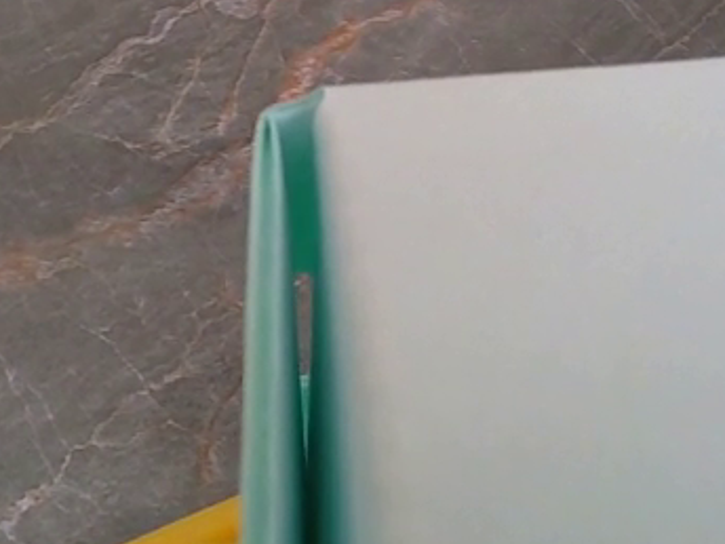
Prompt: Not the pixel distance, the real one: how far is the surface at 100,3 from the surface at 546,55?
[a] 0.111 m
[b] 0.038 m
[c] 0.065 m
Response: a

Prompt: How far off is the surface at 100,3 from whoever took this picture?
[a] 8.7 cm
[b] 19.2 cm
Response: b

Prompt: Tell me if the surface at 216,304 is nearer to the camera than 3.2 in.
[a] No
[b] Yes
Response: a

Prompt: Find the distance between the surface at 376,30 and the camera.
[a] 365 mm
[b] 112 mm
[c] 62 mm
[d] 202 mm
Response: d

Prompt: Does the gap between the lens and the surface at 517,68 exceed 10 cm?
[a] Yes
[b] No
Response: a

